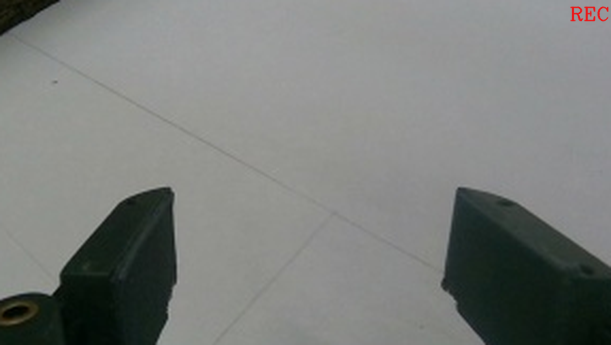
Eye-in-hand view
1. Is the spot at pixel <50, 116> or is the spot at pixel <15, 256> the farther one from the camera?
The spot at pixel <50, 116>.
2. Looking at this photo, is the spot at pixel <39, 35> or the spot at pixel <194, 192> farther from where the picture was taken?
The spot at pixel <39, 35>.
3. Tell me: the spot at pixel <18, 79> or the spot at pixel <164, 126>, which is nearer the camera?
The spot at pixel <164, 126>.
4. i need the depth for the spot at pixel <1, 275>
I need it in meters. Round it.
0.18m.
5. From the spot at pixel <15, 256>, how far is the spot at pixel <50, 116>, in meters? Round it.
0.09m.
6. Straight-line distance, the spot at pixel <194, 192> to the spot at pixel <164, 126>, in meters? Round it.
0.05m.
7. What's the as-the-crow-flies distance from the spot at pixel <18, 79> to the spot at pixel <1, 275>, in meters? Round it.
0.15m.
